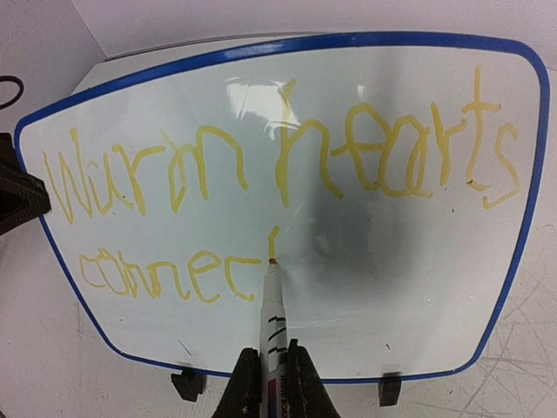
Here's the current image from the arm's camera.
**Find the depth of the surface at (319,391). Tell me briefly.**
6.6 cm or so.

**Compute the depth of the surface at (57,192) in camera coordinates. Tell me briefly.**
Around 15.6 cm.

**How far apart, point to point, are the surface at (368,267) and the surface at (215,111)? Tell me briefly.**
It comes to 10.1 cm.

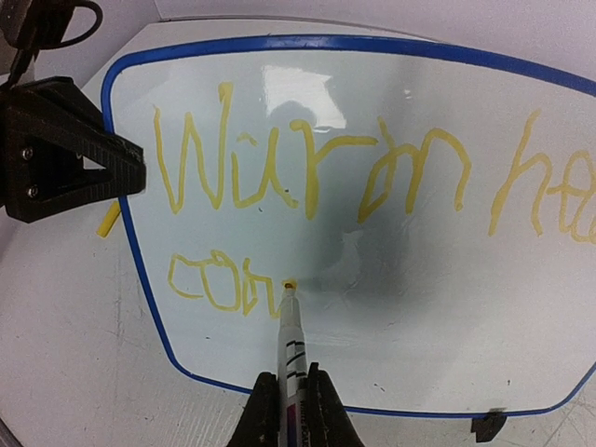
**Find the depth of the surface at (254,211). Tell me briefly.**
13.6 cm or so.

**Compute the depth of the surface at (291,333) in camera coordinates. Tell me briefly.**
Around 10.6 cm.

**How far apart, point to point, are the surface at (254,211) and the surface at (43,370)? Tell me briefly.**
It comes to 31.4 cm.

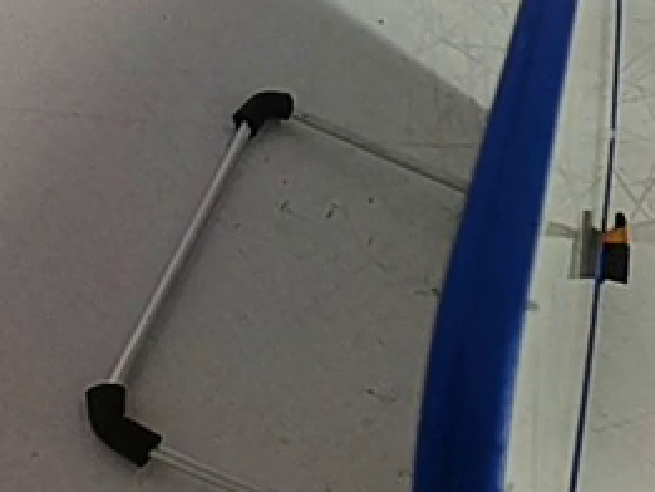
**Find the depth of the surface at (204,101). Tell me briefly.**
32.3 cm or so.

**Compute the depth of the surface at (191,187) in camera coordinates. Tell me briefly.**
Around 30.0 cm.

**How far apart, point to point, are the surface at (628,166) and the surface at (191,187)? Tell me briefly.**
It comes to 23.8 cm.

